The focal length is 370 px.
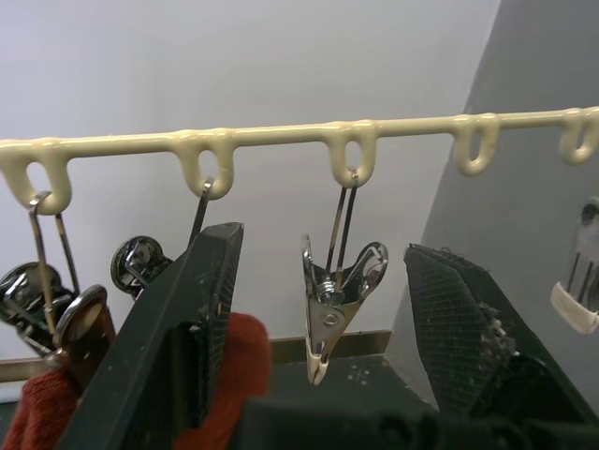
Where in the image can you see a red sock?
[238,376]

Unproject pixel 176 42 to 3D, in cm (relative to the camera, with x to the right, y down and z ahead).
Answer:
(-17.3, -25.5, 51.6)

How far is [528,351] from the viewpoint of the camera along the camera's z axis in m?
0.063

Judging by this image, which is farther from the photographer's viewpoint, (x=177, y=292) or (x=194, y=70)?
(x=194, y=70)

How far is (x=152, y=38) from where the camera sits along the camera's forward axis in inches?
19.99

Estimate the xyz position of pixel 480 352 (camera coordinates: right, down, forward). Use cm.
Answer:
(3.4, 2.4, 6.9)

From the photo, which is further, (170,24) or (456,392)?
(170,24)

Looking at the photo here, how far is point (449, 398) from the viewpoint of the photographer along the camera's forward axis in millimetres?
77

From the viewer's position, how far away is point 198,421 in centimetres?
7.2

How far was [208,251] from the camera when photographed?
0.080 meters

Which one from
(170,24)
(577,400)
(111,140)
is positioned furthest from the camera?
(170,24)

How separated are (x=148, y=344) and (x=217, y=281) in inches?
0.68

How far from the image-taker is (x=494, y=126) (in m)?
0.139

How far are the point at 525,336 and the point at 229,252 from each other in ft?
0.199

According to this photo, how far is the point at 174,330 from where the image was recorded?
0.206ft

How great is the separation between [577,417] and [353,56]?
23.62 inches

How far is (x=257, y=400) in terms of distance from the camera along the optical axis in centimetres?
5.6

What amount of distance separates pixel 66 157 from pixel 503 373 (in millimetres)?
135
